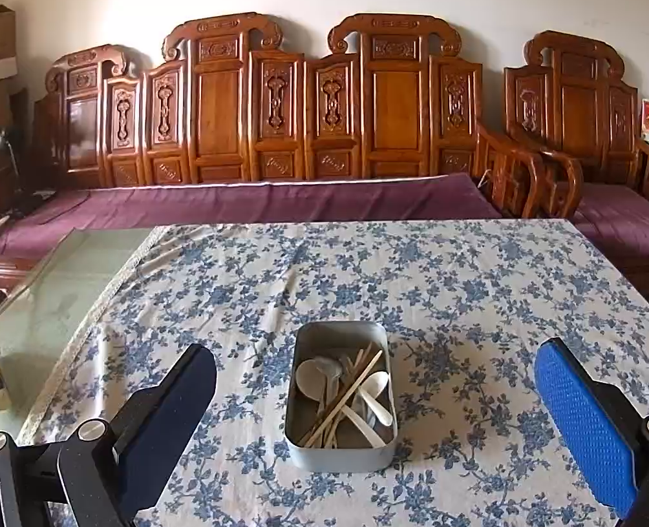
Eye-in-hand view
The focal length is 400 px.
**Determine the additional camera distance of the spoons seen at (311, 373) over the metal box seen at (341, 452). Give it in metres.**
0.13

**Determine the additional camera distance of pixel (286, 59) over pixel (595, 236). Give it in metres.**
0.40

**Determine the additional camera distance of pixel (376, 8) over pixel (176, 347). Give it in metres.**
0.72

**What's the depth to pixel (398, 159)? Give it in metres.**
1.49

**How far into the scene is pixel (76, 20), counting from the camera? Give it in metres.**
1.35

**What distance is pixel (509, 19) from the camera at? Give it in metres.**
1.27

